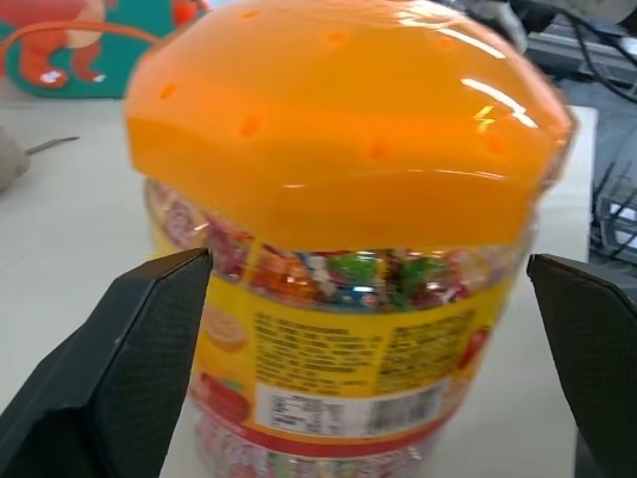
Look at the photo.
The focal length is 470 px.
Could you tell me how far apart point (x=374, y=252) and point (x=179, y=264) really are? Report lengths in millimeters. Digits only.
40
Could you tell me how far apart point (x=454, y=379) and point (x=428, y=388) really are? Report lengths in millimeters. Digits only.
11
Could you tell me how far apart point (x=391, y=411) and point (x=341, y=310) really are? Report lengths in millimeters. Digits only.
43
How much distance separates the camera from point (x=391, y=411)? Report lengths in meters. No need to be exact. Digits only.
0.13
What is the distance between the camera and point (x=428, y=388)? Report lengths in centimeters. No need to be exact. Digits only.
13
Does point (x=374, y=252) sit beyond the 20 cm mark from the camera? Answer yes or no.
no
